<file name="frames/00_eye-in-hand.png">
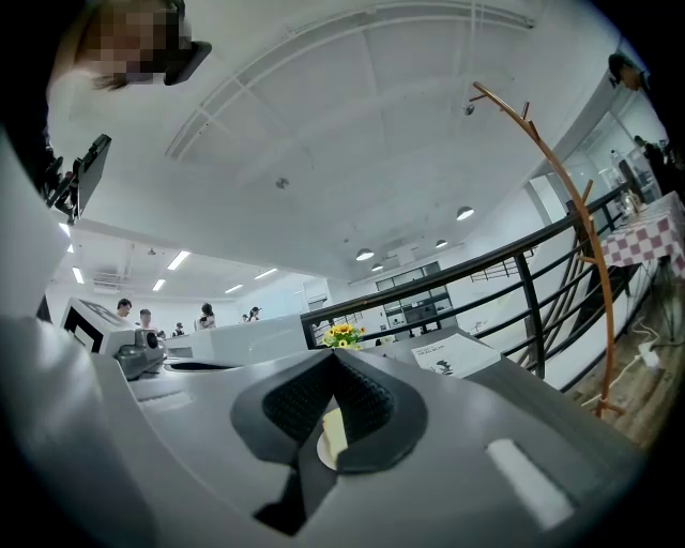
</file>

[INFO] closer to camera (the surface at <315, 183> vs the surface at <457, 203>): The surface at <315, 183>.
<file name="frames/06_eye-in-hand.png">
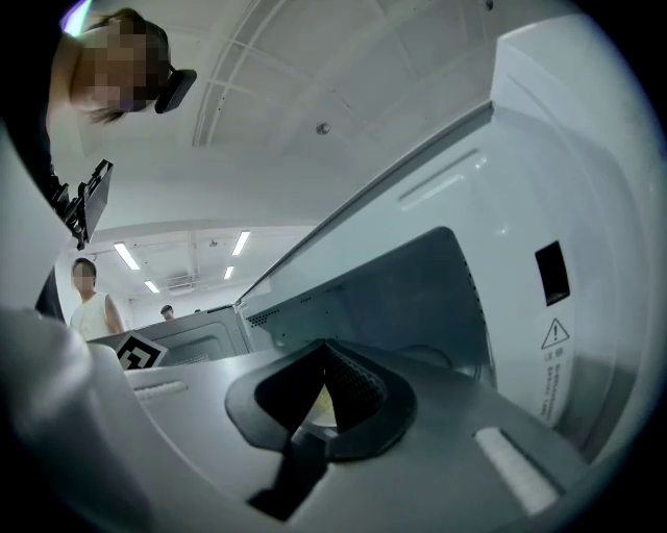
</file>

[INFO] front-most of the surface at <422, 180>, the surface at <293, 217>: The surface at <422, 180>.
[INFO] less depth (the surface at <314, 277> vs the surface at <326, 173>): The surface at <314, 277>.
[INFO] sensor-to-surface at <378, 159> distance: 11.2 feet.
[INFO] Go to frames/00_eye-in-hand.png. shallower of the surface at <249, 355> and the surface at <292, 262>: The surface at <249, 355>.
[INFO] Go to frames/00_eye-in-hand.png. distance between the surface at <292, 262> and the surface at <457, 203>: 17.7 feet.
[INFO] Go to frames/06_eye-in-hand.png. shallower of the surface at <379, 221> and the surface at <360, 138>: The surface at <379, 221>.
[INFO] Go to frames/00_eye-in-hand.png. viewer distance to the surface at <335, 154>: 8.6 feet.
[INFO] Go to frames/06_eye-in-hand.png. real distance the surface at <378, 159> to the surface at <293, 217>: 9.2 feet.
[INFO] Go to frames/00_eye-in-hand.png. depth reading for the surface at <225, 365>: 0.7 feet.
